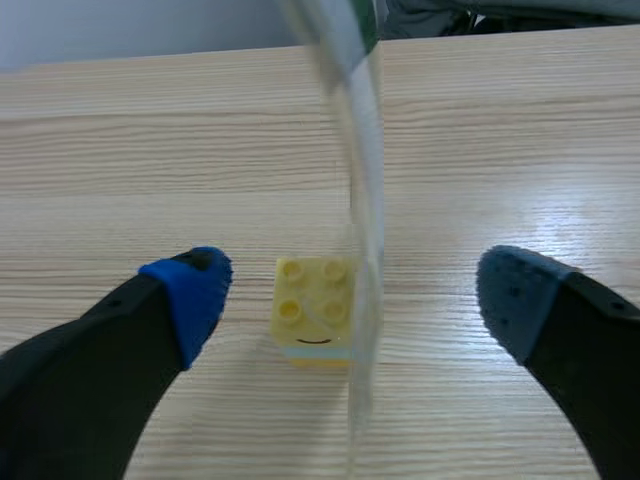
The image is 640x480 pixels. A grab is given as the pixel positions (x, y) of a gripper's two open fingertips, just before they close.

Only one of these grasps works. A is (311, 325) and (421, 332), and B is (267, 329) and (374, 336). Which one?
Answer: B

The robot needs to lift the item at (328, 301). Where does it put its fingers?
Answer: [[263, 319], [380, 316]]

